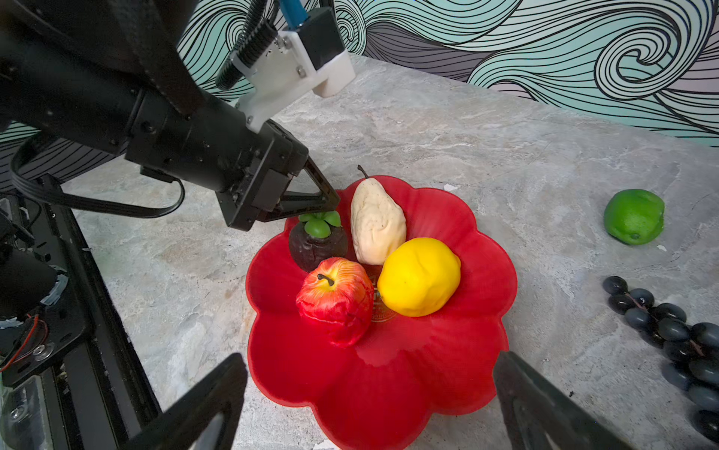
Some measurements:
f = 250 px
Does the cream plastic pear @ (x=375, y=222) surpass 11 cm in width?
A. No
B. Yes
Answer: A
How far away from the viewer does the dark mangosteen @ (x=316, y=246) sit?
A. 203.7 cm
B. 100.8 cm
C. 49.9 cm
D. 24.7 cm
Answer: D
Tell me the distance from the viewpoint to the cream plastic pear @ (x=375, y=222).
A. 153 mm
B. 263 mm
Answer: B
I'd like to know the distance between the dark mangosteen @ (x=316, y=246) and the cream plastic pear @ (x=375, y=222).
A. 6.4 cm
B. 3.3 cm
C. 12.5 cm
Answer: A
